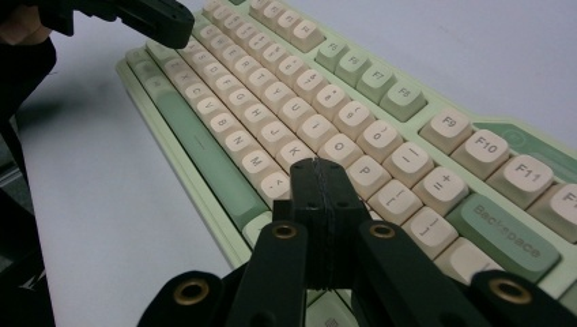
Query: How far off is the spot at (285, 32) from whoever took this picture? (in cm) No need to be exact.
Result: About 21 centimeters.
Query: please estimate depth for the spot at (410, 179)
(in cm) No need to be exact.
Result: About 14 centimeters.
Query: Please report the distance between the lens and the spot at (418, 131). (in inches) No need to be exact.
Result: About 6 inches.
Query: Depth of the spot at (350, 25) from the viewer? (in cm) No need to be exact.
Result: About 26 centimeters.
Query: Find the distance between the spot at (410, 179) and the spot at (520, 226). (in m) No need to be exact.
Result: About 0.04 meters.
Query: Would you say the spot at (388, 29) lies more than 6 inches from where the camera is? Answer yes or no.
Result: Yes.
